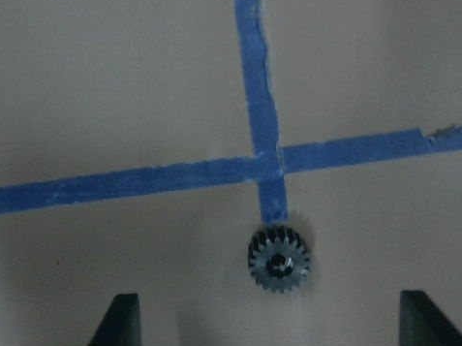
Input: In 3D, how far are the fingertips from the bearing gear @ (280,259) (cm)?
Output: approximately 1.6 cm
